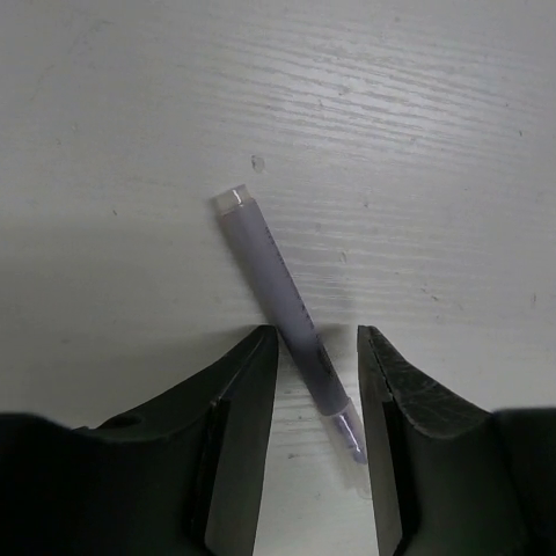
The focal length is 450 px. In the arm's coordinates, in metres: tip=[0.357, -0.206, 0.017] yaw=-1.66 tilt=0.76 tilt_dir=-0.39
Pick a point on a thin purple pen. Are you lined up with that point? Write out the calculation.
Thin purple pen: at (280, 293)
Where the gripper would land if lowered straight down: (312, 330)
Error right in the image ≈ -0.011 m
Error up in the image ≈ 0.014 m
Image right, in the arm's axes = (cos(yaw), sin(yaw)) = (cos(-1.66), sin(-1.66)) = (-0.089, -0.996)
Image up, in the arm's axes = (-sin(yaw), cos(yaw)) = (0.996, -0.089)
Move = error right × image right + error up × image up = -0.011 × (-0.089, -0.996) + 0.014 × (0.996, -0.089) = (0.015, 0.010) m
New position = tip + move = (0.357, -0.206) + (0.015, 0.010) = (0.372, -0.196) m
Length of the move = √(0.015² + 0.010²) = 0.018 m
Lined up (within 0.02 m)? 0.018 < 0.02, so yes
